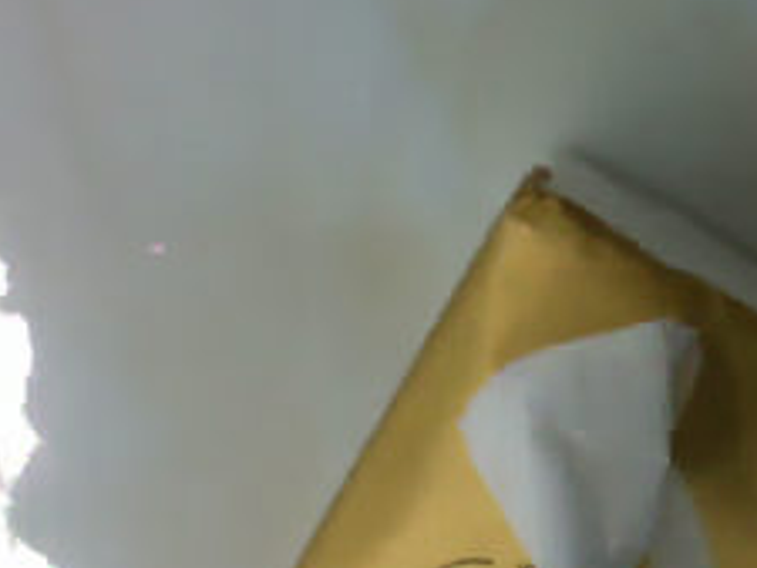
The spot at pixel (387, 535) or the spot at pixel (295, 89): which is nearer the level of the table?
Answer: spot at pixel (295, 89)
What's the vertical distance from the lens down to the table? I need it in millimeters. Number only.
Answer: 327
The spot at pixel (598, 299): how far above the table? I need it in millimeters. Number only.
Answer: 57
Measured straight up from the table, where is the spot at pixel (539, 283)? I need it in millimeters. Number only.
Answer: 55
